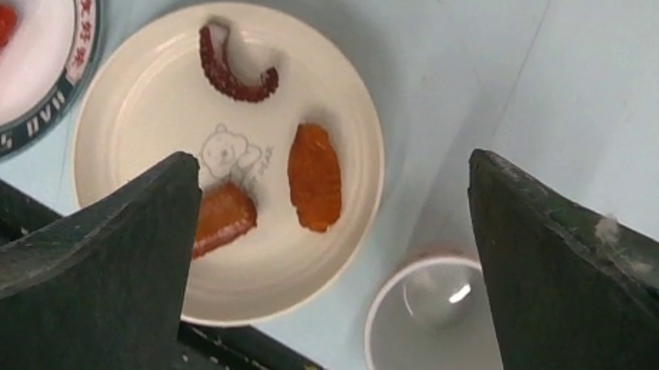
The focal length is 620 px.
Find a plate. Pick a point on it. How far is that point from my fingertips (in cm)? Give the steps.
Where the fingertips would meet: at (333, 164), depth ≈ 14.9 cm
Plate: at (155, 112), depth ≈ 41.1 cm
Ahead = object depth - fingertip depth = 41.1 - 14.9 = 26.2 cm
Right of the fingertips ≈ -12.0 cm
Down from the fingertips ≈ -0.5 cm
Total distance = sqrt(ahead^2 + right^2 + down^2) = sqrt(26.2^2 + (-12.0)^2 + (-0.5)^2) = 28.8 cm
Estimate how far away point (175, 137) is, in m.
0.408
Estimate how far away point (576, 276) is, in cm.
8.3
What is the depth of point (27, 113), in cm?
41.1
